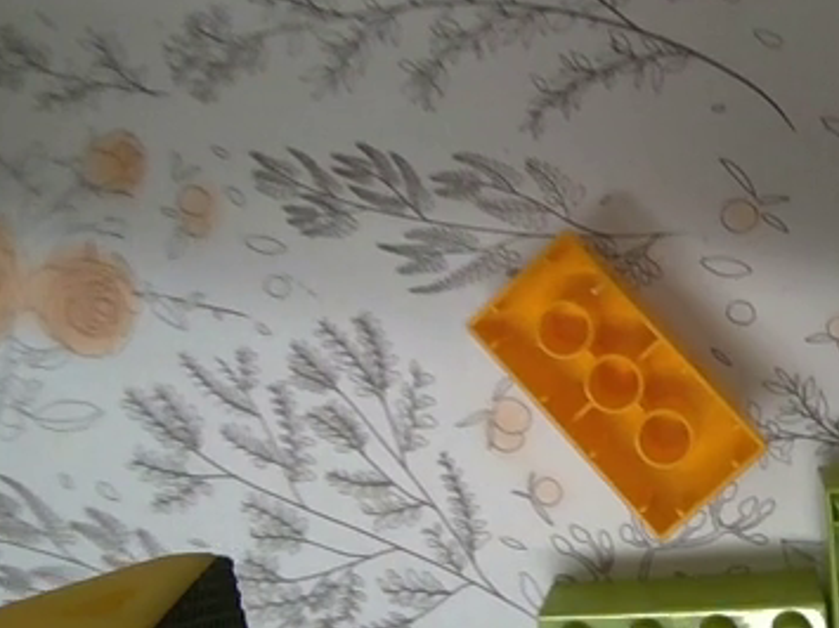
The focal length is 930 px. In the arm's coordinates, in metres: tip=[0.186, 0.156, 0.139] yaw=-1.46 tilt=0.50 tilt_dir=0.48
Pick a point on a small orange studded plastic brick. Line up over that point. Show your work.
Small orange studded plastic brick: pixel (618, 386)
Going straight down, the gripper lands at: (657, 413)
Offset right in the image ≈ -0.009 m
Offset up in the image ≈ 0.005 m
Image right, in the arm's axes = (cos(yaw), sin(yaw)) = (cos(-1.46), sin(-1.46)) = (0.111, -0.994)
Image up, in the arm's axes = (-sin(yaw), cos(yaw)) = (0.994, 0.111)
Move = offset right · image right + offset up · image up = -0.009 · (0.111, -0.994) + 0.005 · (0.994, 0.111) = (0.004, 0.010) m
Target = tip + move = (0.186, 0.156) + (0.004, 0.010) = (0.190, 0.166) m
Length of the move = √(0.004² + 0.010²) = 0.011 m
Lined up to begin with (within 0.02 m)? 0.011 < 0.02, so yes
